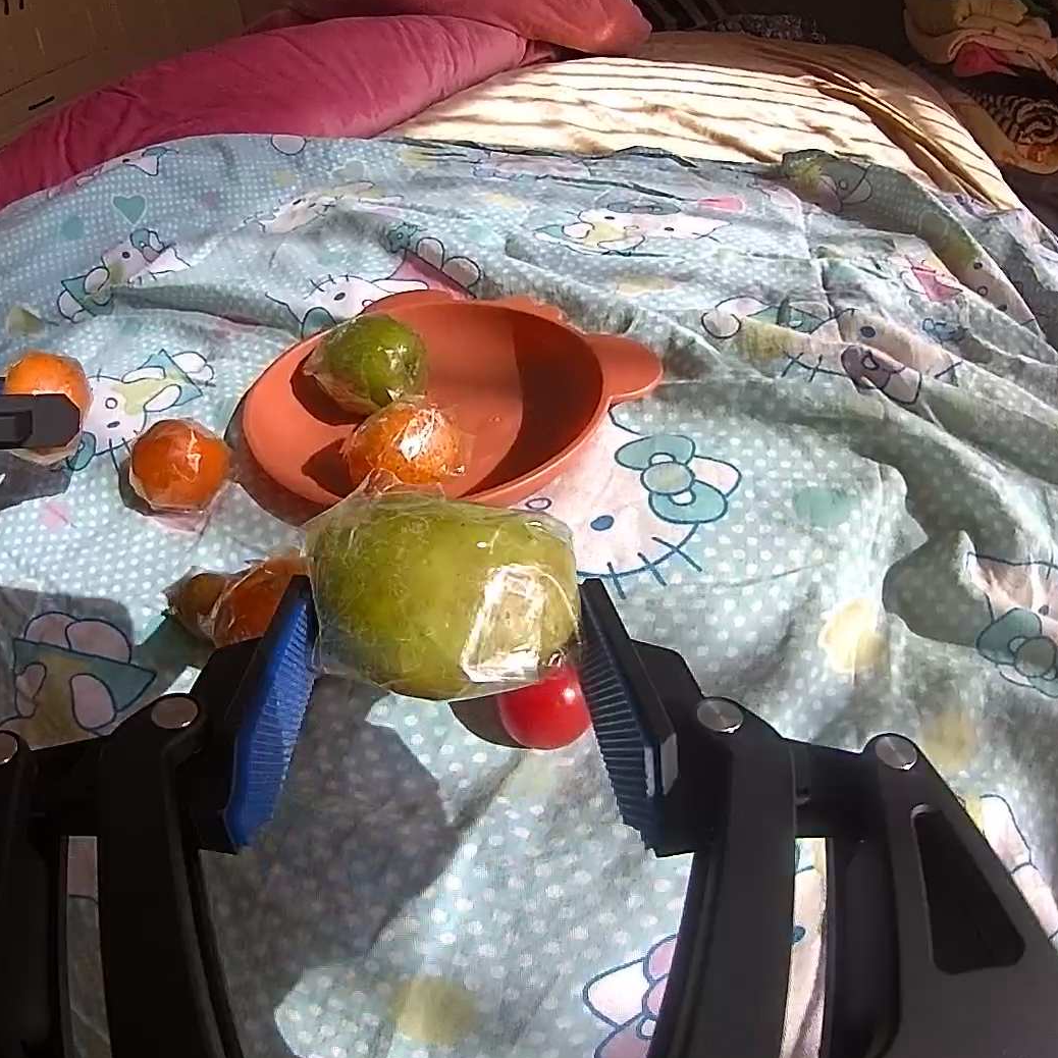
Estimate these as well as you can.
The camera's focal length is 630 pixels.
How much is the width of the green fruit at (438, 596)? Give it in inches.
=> 1.8 inches
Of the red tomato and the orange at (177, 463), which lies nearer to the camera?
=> The red tomato
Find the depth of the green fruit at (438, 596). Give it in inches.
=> 3.8 inches
